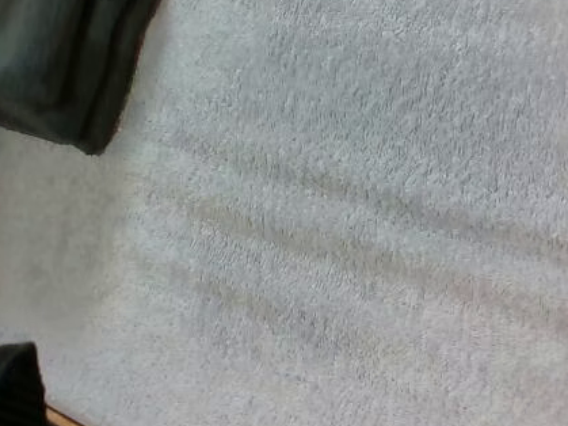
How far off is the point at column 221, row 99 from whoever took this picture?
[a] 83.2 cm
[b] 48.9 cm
b

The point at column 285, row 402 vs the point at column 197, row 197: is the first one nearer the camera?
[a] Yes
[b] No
a

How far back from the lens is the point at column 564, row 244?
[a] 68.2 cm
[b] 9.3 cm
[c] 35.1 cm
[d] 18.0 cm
c

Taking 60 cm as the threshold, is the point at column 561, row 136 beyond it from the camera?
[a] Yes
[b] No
b

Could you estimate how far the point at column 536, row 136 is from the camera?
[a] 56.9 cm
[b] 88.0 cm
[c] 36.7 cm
c

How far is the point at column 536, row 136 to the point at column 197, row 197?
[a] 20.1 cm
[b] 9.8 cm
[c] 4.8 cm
a

